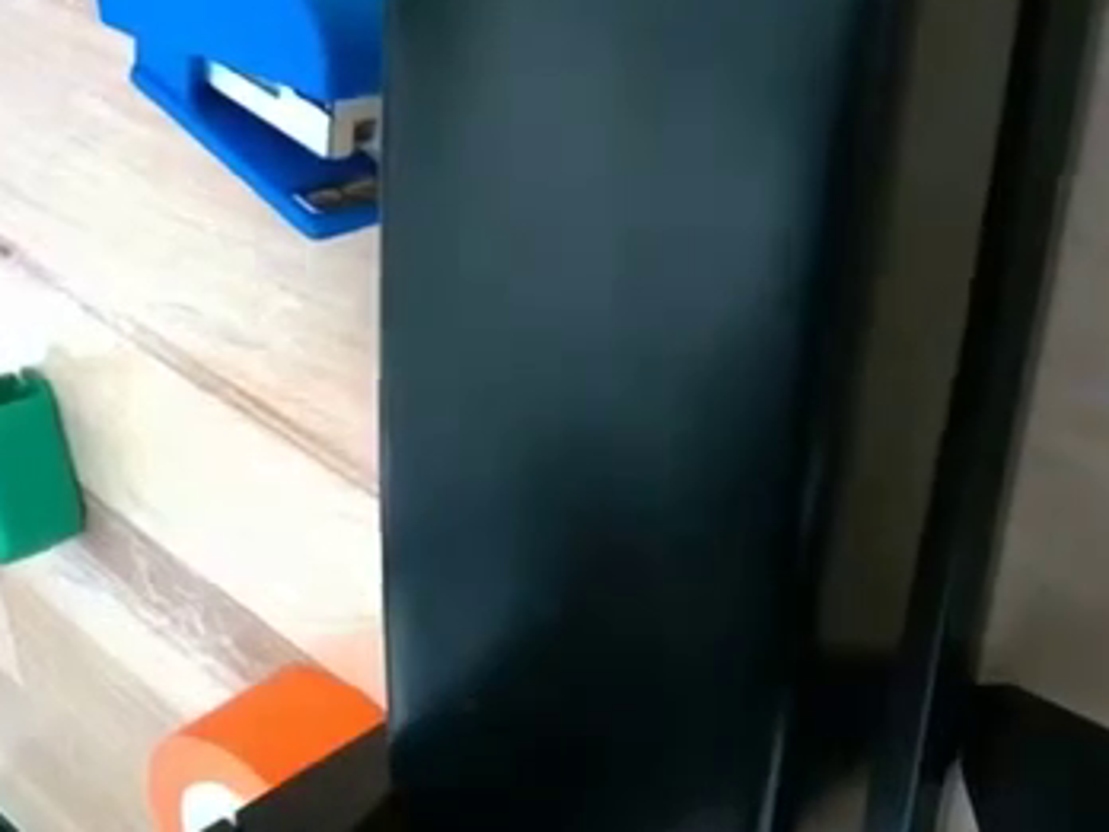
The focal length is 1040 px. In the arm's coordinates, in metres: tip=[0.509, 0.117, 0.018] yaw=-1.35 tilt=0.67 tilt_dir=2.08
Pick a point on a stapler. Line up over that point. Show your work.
Stapler: at (262, 39)
Where the gripper would land: (716, 726)
Offset right in the image ≈ -0.060 m
Offset up in the image ≈ 0.063 m
Image right, in the arm's axes = (cos(yaw), sin(yaw)) = (cos(-1.35), sin(-1.35)) = (0.219, -0.976)
Image up, in the arm's axes = (-sin(yaw), cos(yaw)) = (0.976, 0.219)
Move = offset right × image right + offset up × image up = -0.060 × (0.219, -0.976) + 0.063 × (0.976, 0.219) = (0.048, 0.072) m
New position = tip + move = (0.509, 0.117) + (0.048, 0.072) = (0.557, 0.189) m
Distance to move = √(0.048² + 0.072²) = 0.087 m
Lined up before moving (within 0.02 m)? 0.087 ≥ 0.02, so no
